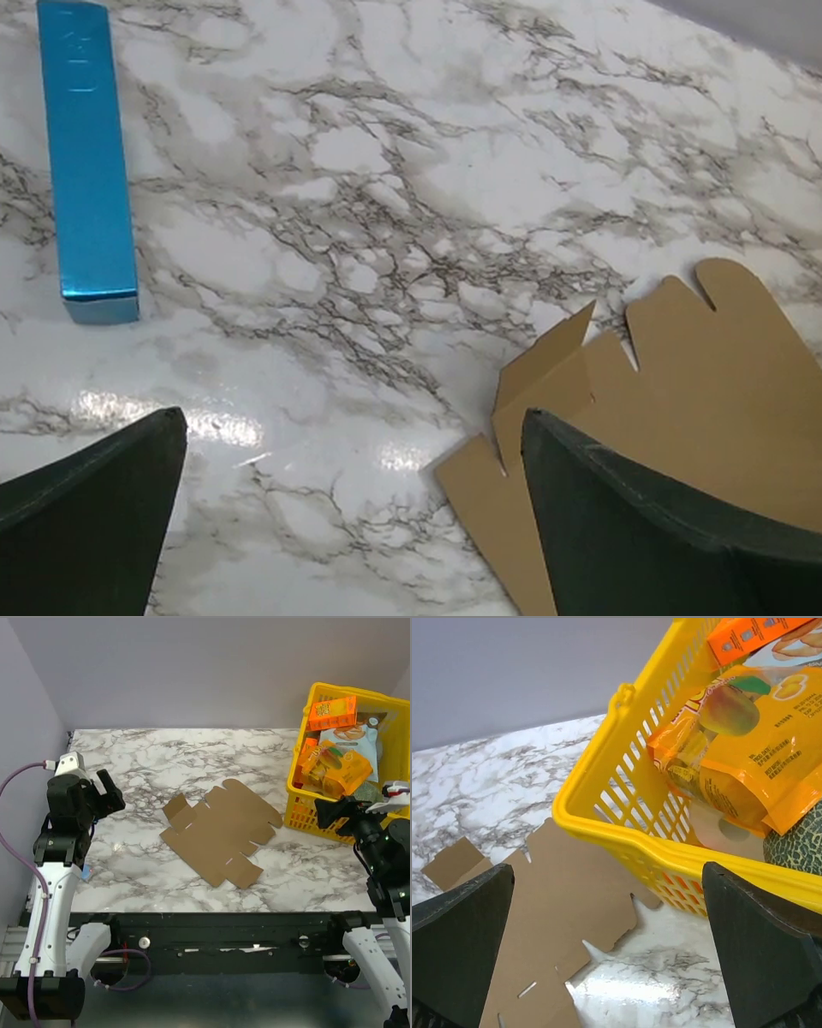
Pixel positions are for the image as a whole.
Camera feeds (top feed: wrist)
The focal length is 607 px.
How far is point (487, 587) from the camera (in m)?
0.400
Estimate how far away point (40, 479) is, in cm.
9.7
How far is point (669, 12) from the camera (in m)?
0.569
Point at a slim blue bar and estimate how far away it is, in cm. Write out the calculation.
Position in the image: (87, 154)
Endpoints: (73, 1), (103, 325)
Apparent span = sqrt((103 - 73)^2 + (325 - 1)^2) = 325 px
Real span: about 19.7 cm
Depth = focal length * real span / apparent span = 607 * 19.7 / 325 = 36.8 cm
